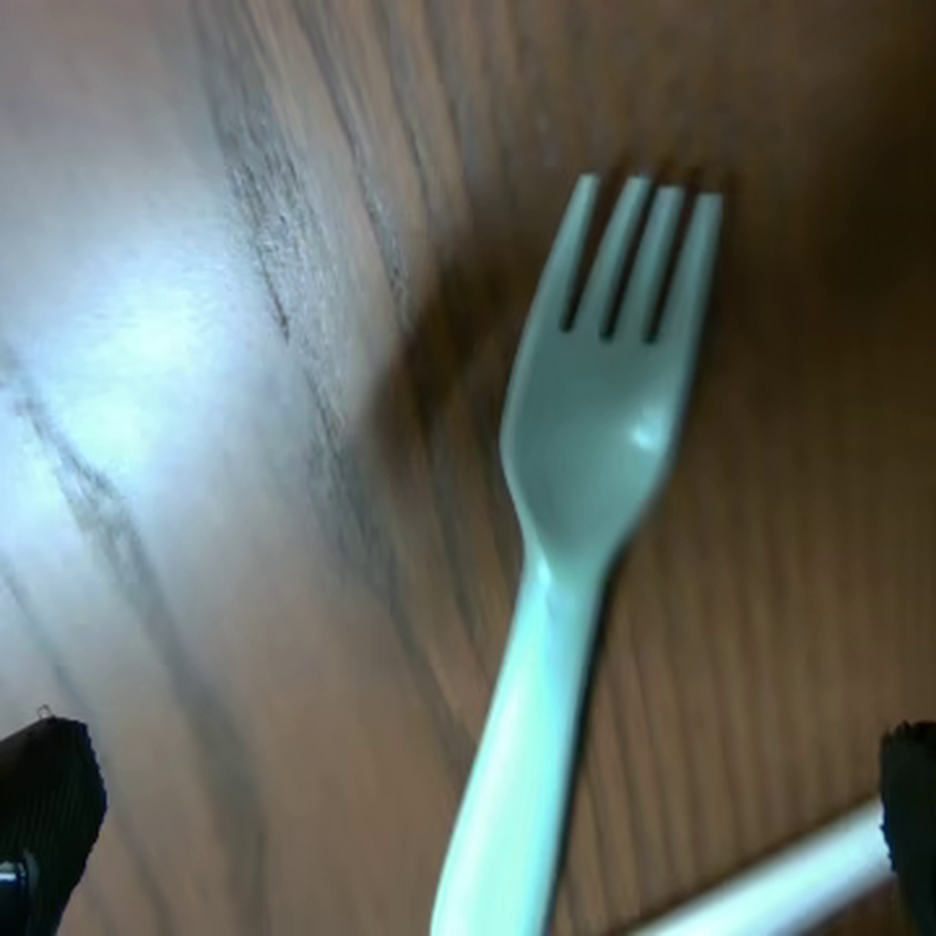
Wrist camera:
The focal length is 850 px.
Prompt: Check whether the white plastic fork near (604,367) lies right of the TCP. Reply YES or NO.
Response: YES

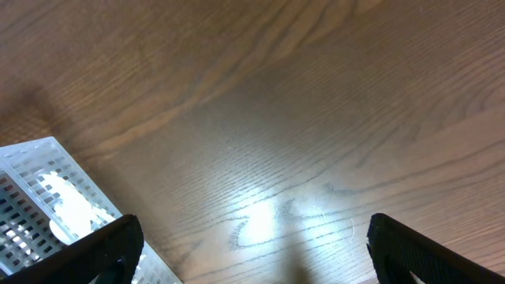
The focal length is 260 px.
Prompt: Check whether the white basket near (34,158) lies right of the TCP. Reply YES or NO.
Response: NO

